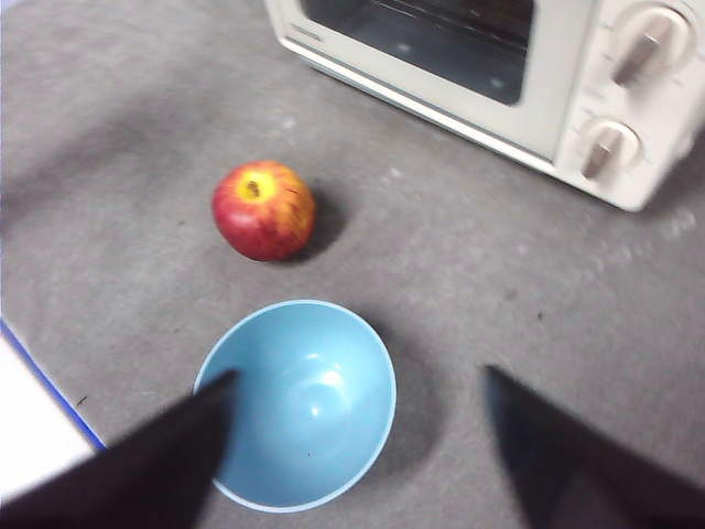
range the empty blue bowl seen at (299, 402) to the cream Toshiba oven seen at (518, 77):
10 in
the dark-red apple seen at (262, 211) physical width:
3 in
estimated depth of the empty blue bowl seen at (299, 402):
13 in
the dark-red apple seen at (262, 211) depth:
14 in
